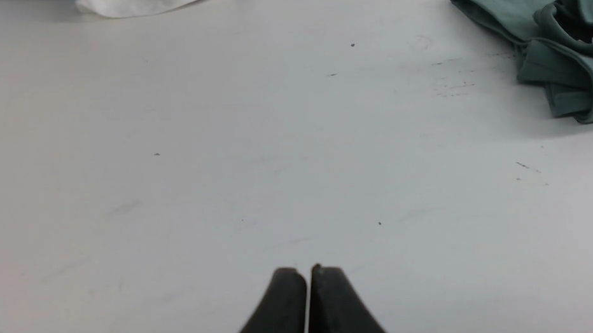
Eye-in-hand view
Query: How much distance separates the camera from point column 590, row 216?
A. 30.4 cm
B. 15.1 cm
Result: A
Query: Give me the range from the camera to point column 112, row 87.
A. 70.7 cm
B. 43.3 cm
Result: B
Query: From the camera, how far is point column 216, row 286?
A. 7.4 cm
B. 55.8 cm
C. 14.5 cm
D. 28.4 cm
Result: D
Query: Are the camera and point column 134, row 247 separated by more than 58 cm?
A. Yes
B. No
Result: B
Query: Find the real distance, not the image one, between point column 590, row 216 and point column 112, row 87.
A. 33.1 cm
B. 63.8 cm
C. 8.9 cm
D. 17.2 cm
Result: A
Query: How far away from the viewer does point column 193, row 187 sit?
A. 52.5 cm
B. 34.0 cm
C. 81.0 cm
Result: B
